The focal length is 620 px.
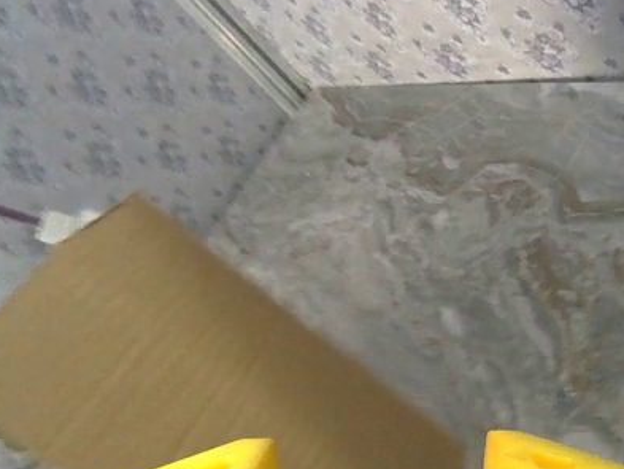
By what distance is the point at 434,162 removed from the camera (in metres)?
0.619

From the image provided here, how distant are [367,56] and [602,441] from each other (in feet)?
1.683

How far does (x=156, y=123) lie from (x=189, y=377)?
2.256ft

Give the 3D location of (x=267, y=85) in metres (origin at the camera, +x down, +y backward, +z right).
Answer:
(-0.213, -0.892, -0.061)

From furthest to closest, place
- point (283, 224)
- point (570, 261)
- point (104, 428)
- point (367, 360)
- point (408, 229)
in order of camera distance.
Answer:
1. point (283, 224)
2. point (408, 229)
3. point (367, 360)
4. point (570, 261)
5. point (104, 428)

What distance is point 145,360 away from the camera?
173 millimetres

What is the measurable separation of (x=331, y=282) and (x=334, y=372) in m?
0.424

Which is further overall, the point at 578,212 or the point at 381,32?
the point at 381,32

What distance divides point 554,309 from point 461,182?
179 millimetres

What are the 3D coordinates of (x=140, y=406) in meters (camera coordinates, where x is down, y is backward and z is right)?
(0.045, -0.168, -0.044)

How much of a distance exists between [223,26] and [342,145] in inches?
9.49

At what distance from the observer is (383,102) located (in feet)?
2.442

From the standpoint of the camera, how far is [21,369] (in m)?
0.164

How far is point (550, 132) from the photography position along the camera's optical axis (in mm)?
533

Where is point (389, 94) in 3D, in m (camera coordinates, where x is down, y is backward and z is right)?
(-0.170, -0.748, 0.095)

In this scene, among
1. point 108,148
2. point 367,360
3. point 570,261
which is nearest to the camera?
point 570,261

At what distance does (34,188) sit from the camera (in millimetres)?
748

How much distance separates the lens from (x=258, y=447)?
0.087 metres

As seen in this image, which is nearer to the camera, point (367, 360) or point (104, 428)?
point (104, 428)

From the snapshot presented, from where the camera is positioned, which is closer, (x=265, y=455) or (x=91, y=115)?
(x=265, y=455)

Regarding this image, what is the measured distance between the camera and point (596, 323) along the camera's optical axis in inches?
15.95

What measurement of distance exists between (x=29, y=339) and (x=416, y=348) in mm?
374

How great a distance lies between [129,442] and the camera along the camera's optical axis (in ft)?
0.534
